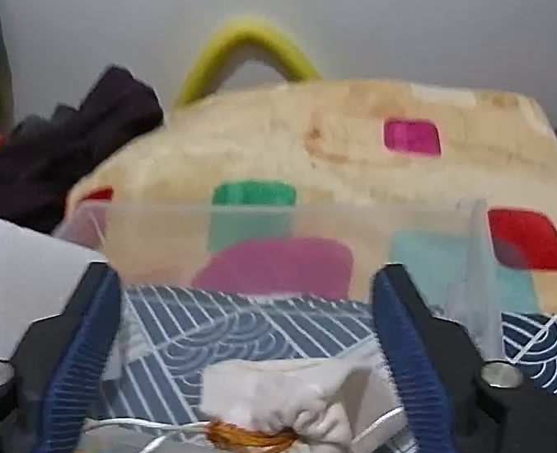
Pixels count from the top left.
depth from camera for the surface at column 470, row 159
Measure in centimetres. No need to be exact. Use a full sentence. The camera is separated from the surface at column 470, row 159 by 68 centimetres.
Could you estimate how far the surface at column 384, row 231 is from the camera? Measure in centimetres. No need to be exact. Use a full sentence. The surface at column 384, row 231 has a depth from the camera of 29 centimetres.
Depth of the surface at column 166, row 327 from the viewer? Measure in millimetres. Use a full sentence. The depth of the surface at column 166, row 327 is 328 millimetres.
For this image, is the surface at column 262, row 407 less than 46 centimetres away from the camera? yes
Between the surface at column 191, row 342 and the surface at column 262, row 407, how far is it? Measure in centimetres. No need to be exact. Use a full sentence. The estimated distance from the surface at column 191, row 342 to the surface at column 262, row 407 is 14 centimetres.
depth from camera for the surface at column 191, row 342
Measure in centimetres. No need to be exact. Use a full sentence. From the viewpoint of this photo, the surface at column 191, row 342 is 31 centimetres away.
